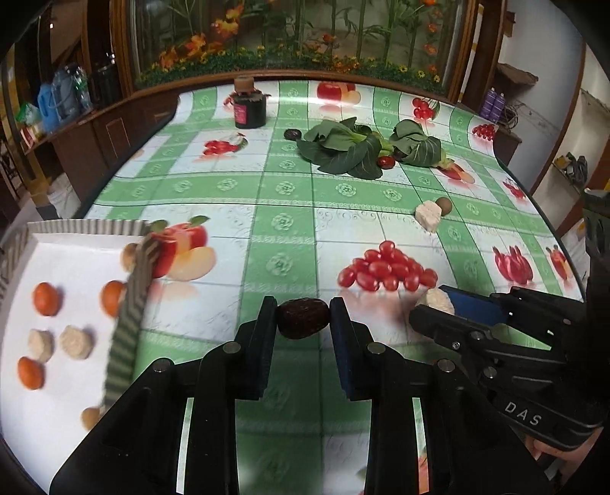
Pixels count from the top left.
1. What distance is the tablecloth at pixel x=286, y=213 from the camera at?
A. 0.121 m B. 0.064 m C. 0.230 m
C
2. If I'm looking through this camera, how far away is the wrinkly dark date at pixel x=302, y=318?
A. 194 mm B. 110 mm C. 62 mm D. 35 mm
B
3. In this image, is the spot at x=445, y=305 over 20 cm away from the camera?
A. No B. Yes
A
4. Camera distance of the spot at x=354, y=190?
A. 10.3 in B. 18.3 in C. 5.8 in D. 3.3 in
A
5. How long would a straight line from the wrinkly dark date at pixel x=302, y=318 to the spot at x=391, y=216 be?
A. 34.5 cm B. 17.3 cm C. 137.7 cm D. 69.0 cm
B
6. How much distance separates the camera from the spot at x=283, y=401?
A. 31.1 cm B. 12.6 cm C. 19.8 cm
B
